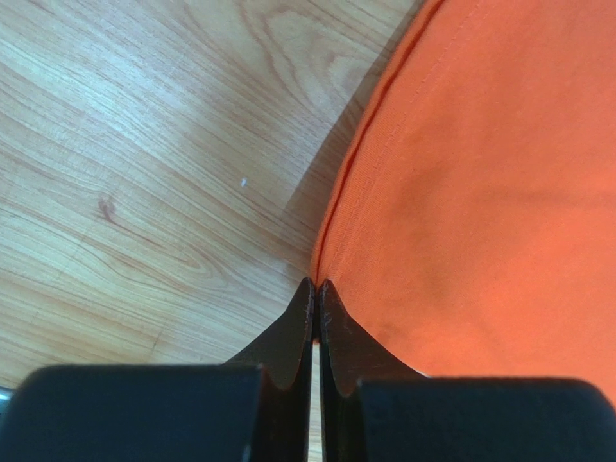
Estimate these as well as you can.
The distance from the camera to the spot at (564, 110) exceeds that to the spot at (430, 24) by 2.2 centimeters.
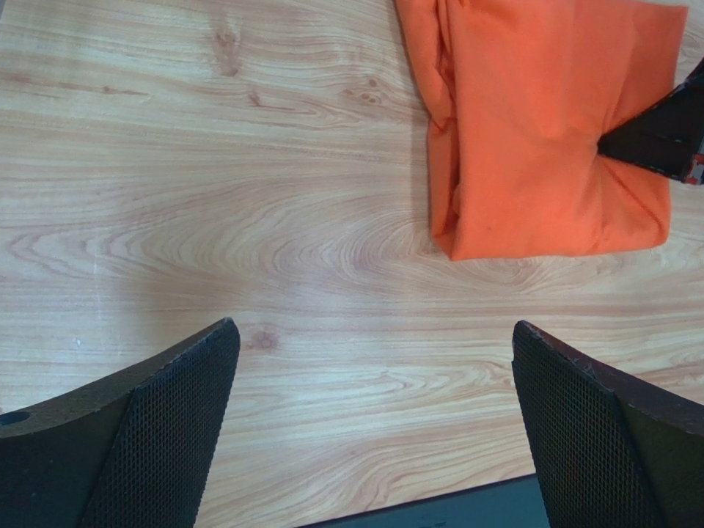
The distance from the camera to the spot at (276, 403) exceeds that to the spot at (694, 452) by 22.7 centimeters.
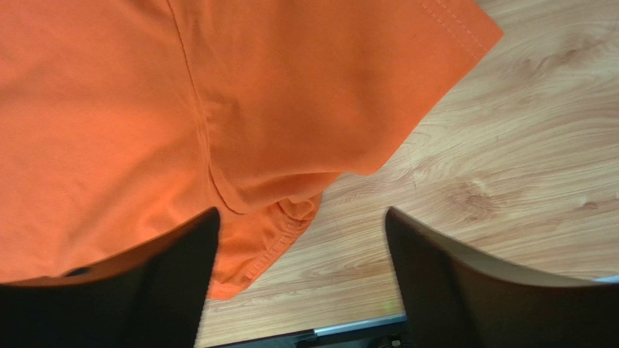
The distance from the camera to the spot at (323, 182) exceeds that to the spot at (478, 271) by 14.4 centimeters.
